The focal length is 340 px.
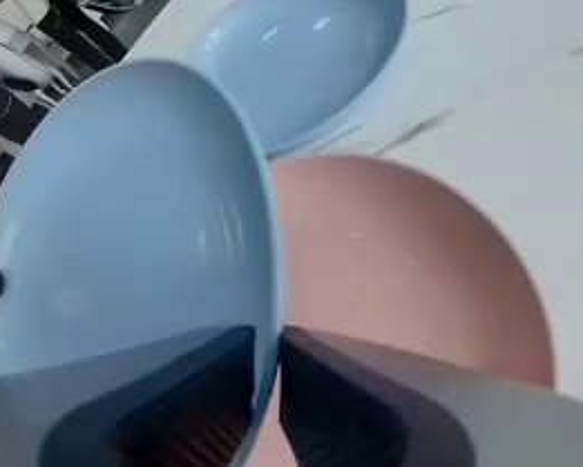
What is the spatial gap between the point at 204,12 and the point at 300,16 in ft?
0.692

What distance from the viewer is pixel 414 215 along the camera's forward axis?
188 mm

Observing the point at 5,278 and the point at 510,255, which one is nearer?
the point at 510,255

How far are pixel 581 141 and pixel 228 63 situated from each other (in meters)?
0.340

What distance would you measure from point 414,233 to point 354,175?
50mm

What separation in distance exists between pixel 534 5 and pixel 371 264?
0.248 meters

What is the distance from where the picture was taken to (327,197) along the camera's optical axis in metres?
0.219

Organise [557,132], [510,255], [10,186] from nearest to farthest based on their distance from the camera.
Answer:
[510,255]
[557,132]
[10,186]

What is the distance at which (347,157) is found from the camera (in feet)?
0.650

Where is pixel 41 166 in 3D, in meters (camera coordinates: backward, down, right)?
(-0.203, -0.042, -0.179)

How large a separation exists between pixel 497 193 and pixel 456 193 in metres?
0.050

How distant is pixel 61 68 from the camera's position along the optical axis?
259.5 cm

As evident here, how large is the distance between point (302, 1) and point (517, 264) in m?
0.333

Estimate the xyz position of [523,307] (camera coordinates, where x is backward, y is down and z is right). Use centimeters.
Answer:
(-14.2, 3.7, 10.6)

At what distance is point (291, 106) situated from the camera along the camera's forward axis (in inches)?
11.23

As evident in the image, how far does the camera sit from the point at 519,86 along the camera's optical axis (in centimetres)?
19.6

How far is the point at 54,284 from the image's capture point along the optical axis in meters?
0.201

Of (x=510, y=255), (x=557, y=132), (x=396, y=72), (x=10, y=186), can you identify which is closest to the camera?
(x=510, y=255)

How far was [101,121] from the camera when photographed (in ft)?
0.632

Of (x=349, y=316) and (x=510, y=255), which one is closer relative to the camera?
(x=510, y=255)

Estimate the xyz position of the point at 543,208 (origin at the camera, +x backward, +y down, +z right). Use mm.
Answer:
(-173, -9, 147)

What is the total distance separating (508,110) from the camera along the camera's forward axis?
0.197 m
